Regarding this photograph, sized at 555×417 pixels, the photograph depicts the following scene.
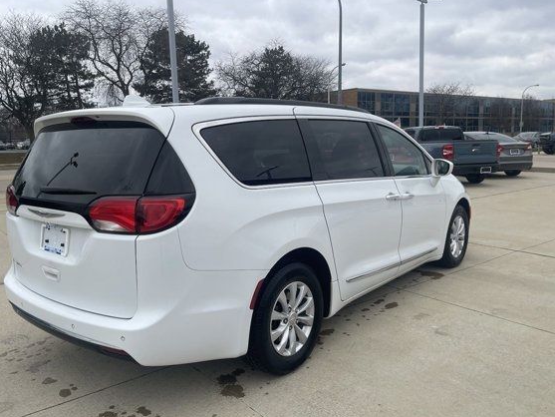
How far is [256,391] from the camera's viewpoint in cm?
305

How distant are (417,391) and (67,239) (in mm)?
2267

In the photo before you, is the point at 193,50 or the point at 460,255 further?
the point at 193,50

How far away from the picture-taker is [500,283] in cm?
502

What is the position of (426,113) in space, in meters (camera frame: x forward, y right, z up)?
(70.99, 21.37, 13.61)

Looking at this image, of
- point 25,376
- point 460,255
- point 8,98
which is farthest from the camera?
point 8,98

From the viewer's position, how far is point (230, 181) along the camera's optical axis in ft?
9.28

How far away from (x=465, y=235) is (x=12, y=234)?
4.69 m

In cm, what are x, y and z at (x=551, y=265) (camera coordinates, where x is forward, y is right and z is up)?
(563, 310, -65)

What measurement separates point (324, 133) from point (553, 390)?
224cm

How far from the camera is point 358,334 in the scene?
12.6 feet

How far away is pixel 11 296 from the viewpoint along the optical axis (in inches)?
128

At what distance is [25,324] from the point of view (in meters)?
4.14

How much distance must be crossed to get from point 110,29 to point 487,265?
35197mm

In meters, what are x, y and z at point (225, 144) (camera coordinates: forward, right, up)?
(2.93, -0.31, 0.38)

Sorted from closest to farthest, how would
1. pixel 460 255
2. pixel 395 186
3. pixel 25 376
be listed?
pixel 25 376, pixel 395 186, pixel 460 255

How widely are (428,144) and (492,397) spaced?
36.6 feet

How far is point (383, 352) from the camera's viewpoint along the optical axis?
351 cm

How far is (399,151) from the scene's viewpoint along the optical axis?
4619 mm

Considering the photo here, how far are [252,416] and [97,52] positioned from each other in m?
37.8

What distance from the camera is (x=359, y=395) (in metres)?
2.97

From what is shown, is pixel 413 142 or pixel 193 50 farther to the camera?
pixel 193 50

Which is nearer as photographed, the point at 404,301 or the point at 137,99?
the point at 137,99
